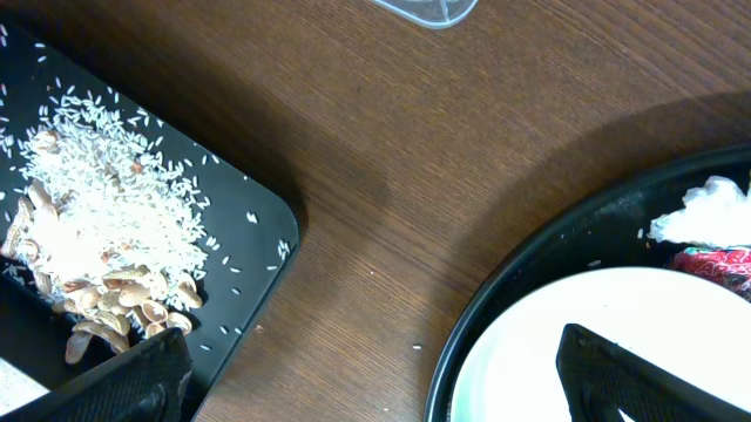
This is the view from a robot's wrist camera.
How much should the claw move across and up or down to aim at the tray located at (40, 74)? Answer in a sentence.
The in-plane displacement between the gripper axis and the tray located at (40, 74) amounts to 22 cm left and 4 cm up.
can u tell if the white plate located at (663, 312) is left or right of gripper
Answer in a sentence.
The side of the gripper that the white plate located at (663, 312) is on is the right.
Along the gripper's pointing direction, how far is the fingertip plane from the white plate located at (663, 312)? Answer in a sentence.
Counting only the direction the gripper points, the white plate located at (663, 312) is ahead of the jaw tips by 10 cm.
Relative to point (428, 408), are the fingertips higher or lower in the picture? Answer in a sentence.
The fingertips are higher in the picture.
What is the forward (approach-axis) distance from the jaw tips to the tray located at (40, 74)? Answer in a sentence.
The axial distance from the jaws to the tray located at (40, 74) is 19 cm.
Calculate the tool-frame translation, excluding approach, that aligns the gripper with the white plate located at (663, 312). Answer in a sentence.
The alignment correction needed for the white plate located at (663, 312) in the gripper's frame is 16 cm right and 7 cm down.
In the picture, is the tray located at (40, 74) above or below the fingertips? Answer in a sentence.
In the picture, the tray located at (40, 74) is above the fingertips.
